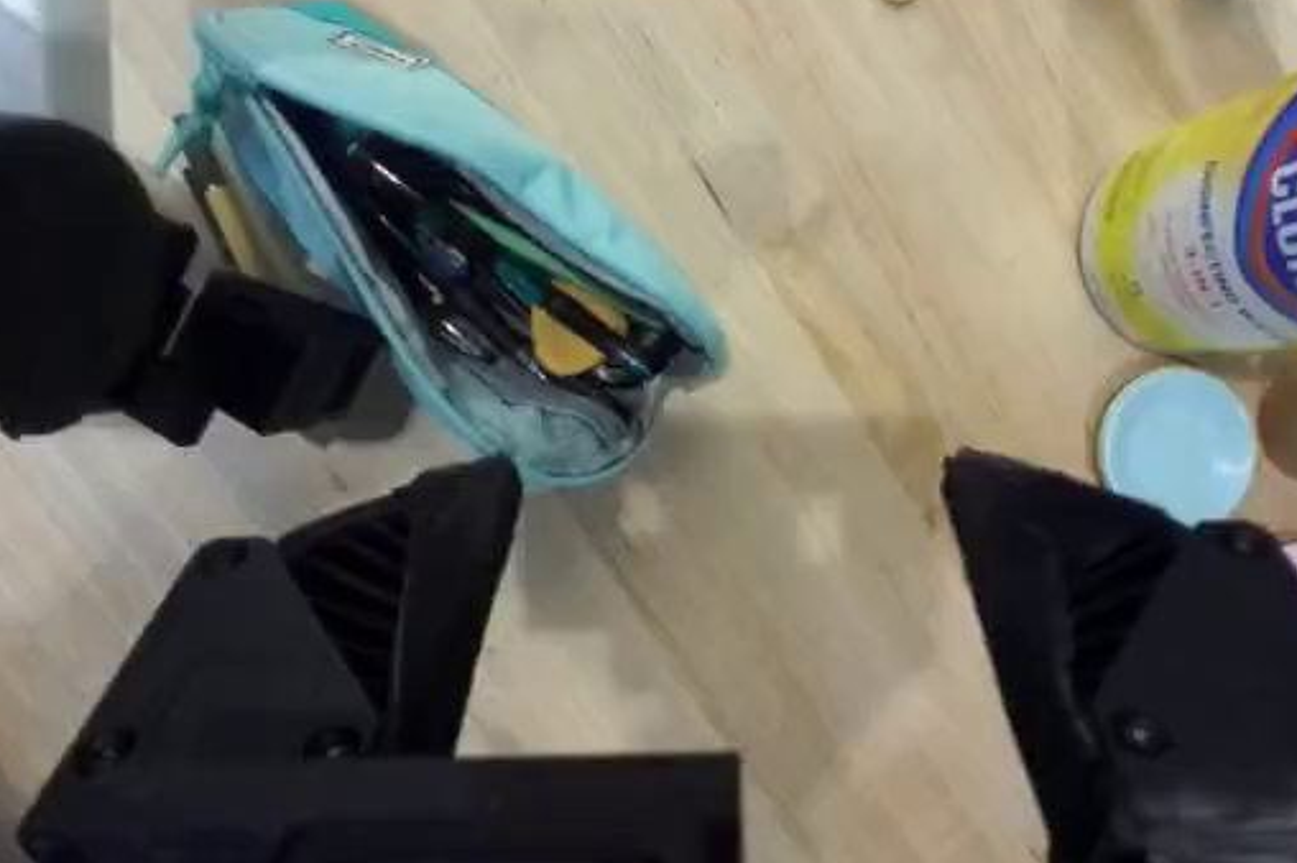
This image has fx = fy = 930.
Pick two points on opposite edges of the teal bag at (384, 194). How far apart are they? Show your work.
Actual size ~ 21.1 cm
Edge pixels: (197, 42), (652, 413)
Size in the image = sqrt((652 - 197)**2 + (413 - 42)**2) = 587 px
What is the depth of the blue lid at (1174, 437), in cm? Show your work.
Actual size ~ 7.9 cm
Edge pixels: (1107, 408), (1254, 473)
Size in the image = sqrt((1254 - 1107)**2 + (473 - 408)**2) = 161 px
Distance = focal length * actual size / size in the image = 930 * 7.9 / 161 = 45.6 cm
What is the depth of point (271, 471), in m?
0.41
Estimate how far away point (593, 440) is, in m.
0.37
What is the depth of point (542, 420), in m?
0.36
